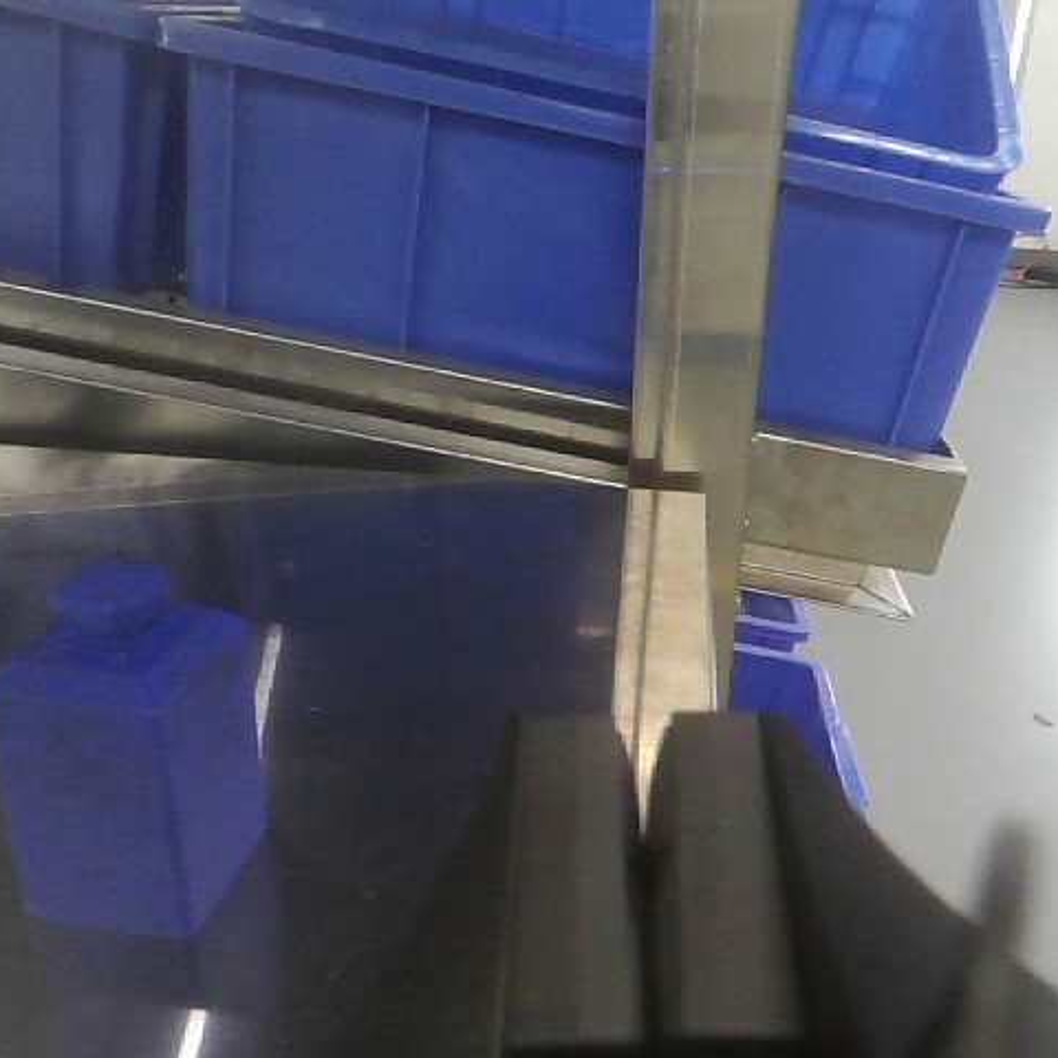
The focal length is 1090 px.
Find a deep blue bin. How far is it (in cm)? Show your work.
Position in the image: (124, 739)
Edges: (109, 562), (137, 933)
Span in pixels = √((137 − 109)² + (933 − 562)²) = 372 px
Physical span ≈ 9.3 cm
Distance from the camera = focal length × physical span ÷ span in pixels = 1090 × 9.3 ÷ 372 = 27.2 cm
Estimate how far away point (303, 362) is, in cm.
59.7
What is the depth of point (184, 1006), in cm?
25.8
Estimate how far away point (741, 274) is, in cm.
52.1
